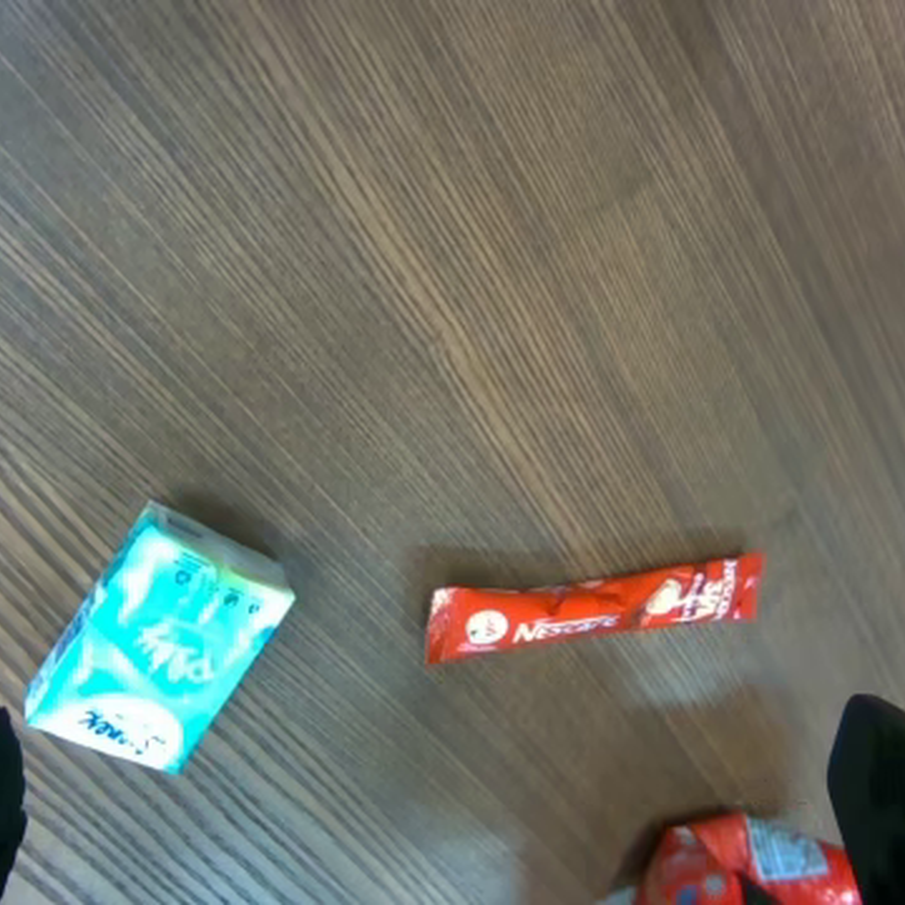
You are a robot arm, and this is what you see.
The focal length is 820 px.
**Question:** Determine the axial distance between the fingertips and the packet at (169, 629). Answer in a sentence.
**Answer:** The packet at (169, 629) lies ahead of the gripper tips, along the gripper axis, by 13 centimeters.

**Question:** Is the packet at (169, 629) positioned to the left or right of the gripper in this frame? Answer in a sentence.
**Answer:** Relative to the gripper, the packet at (169, 629) is on the left.

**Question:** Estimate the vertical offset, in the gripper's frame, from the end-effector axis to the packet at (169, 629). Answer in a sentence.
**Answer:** The gripper's vertical error to the packet at (169, 629), expressed in its own frame, is 8 centimeters down.

